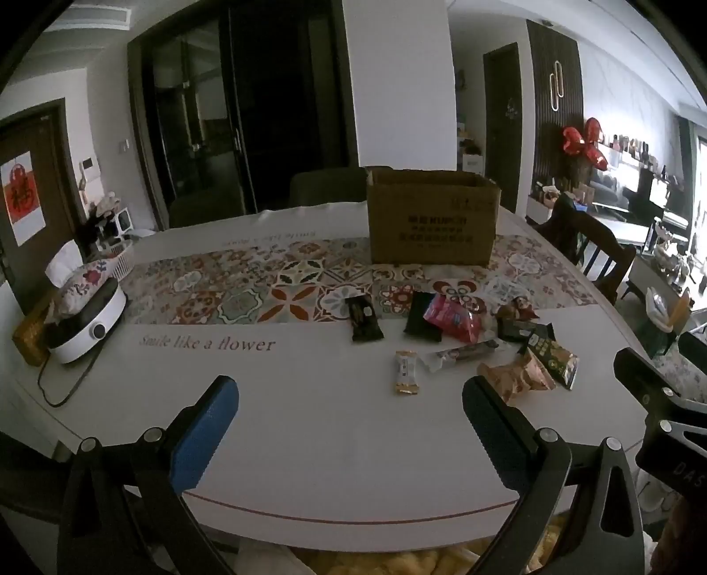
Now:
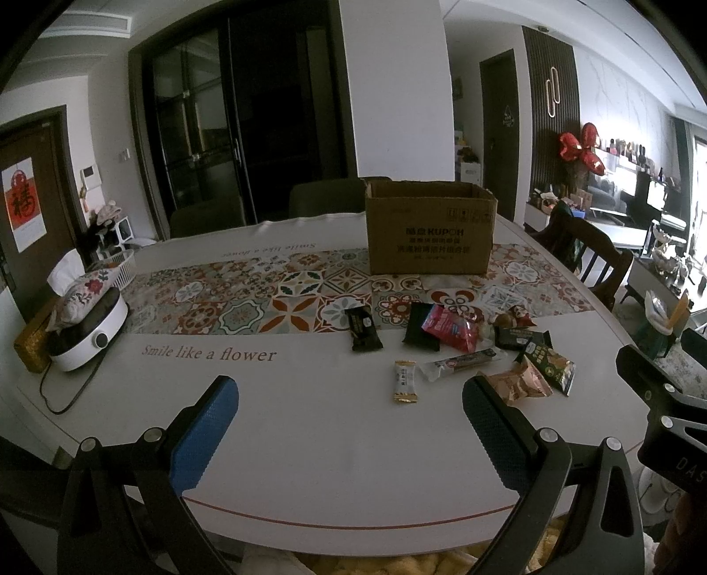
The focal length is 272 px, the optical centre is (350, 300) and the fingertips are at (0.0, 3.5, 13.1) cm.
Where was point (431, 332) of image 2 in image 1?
[432, 322]
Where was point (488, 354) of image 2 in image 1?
[490, 345]
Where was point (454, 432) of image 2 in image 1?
[455, 425]
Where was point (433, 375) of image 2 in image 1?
[434, 366]
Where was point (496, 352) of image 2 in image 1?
[498, 344]
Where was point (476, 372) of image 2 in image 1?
[478, 364]
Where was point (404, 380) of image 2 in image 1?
[405, 371]
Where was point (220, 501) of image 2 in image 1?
[219, 496]
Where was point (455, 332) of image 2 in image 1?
[457, 323]
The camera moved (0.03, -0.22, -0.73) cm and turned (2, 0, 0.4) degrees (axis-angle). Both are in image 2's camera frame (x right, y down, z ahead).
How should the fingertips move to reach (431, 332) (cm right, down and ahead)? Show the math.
Match in image 1: (432, 322)
Lens distortion: small
Without the rotation = (432, 322) rotated by (-2, 0, -0.4) degrees = (432, 331)
Disparity in x = 432 - 431 = 1 px, too small to triangulate
Depth ≈ 34.0 cm
Right of the camera ≈ 10.5 cm
Down from the camera ≈ 4.1 cm
From the fingertips = (right, down, depth) - fingertips = (10.5, 4.1, 34.0) - (0.0, 3.5, 13.1) = (10.5, 0.6, 20.9) cm
Would the fingertips close on that exact spot? no
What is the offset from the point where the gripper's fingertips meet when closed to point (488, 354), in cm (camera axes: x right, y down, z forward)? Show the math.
Match in image 1: (490, 345)
Lens distortion: too large to triangulate
Depth ≈ 30.2 cm
Right of the camera ≈ 17.1 cm
Down from the camera ≈ 6.6 cm
From the fingertips = (right, down, depth) - fingertips = (17.1, 6.6, 30.2) - (0.0, 3.5, 13.1) = (17.1, 3.1, 17.1) cm
Would the fingertips close on that exact spot? no
